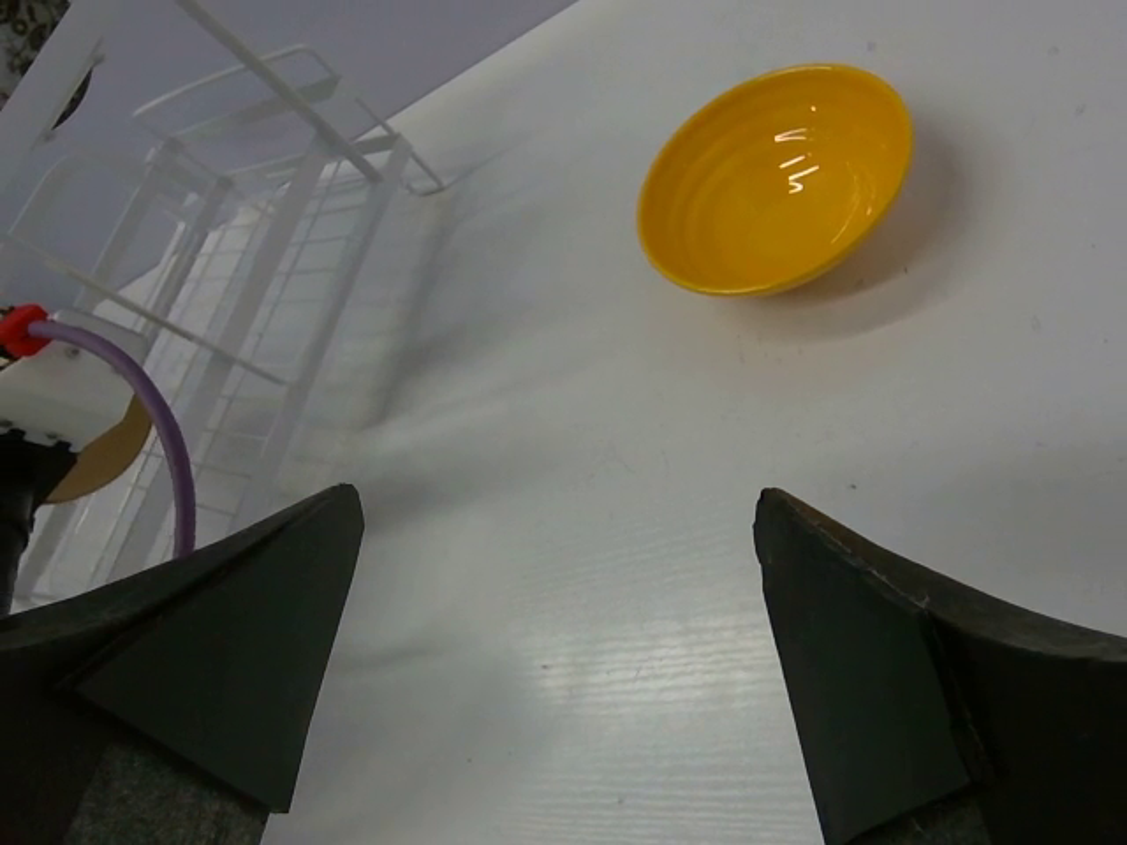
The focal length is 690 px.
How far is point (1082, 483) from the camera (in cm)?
25.1
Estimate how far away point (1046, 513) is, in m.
0.25
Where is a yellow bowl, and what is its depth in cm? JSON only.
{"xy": [775, 176], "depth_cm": 35.3}
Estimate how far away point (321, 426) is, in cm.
50.2
